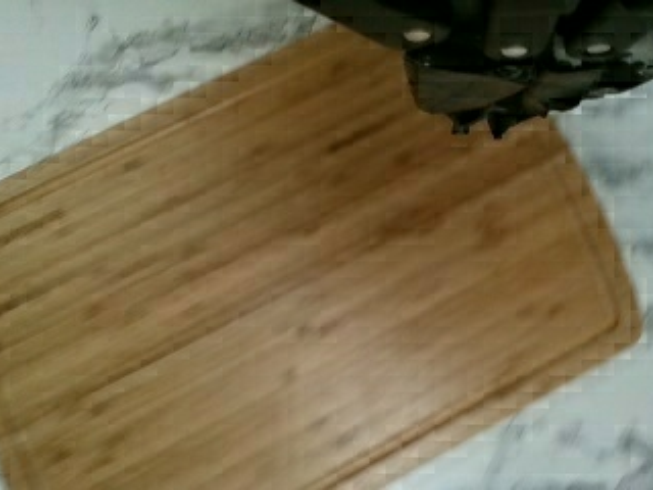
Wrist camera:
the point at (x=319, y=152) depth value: 44.2 centimeters
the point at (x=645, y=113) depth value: 45.4 centimeters
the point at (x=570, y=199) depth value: 42.7 centimeters
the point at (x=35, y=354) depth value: 42.7 centimeters
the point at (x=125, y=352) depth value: 42.3 centimeters
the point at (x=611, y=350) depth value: 41.4 centimeters
